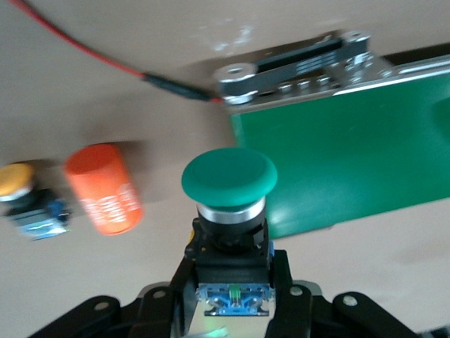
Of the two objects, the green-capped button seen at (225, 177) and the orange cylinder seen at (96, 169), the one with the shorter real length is the green-capped button.
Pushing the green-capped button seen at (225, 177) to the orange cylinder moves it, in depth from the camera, farther
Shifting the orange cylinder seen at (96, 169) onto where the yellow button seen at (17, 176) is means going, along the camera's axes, 7.9 centimetres to the left, 0.7 centimetres down and 1.3 centimetres forward.
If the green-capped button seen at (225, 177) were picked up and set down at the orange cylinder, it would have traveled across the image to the left.
